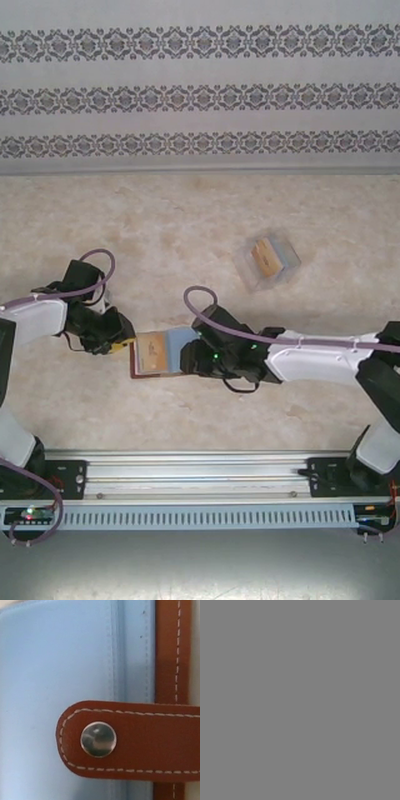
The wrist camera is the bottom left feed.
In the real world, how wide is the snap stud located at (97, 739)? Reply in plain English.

0.4 inches, roughly.

